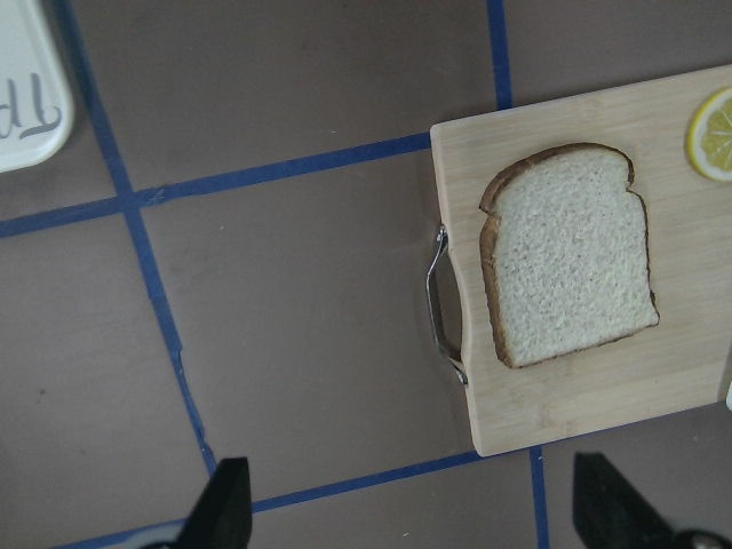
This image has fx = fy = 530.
the surface at column 65, row 334 distance from viewpoint (centimeters): 34.3
the surface at column 121, row 283 distance to camera (centimeters): 33.7
the surface at column 609, row 62 camera depth (centimeters): 32.7
the surface at column 280, row 48 observed depth (centimeters): 30.5
the surface at column 709, row 191 camera distance (centimeters): 34.5
